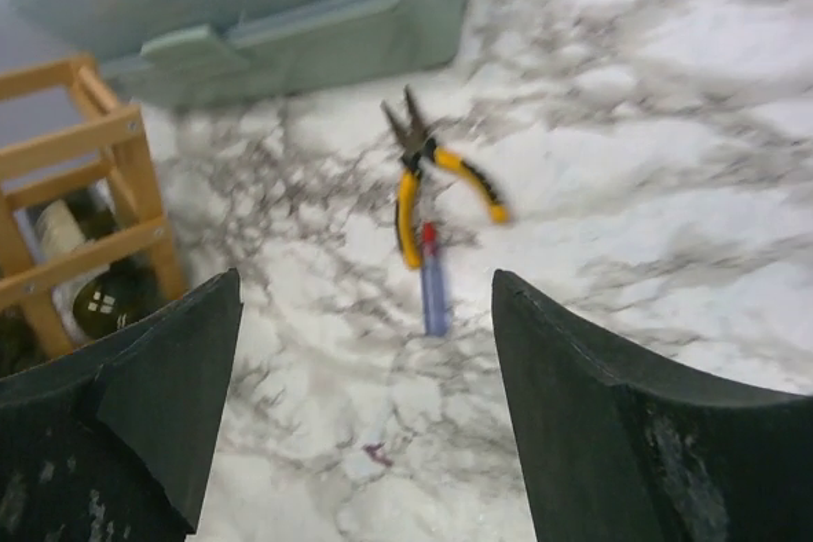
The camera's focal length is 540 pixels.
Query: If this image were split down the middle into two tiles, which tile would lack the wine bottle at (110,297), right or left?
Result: right
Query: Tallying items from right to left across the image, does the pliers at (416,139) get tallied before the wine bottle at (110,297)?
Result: yes
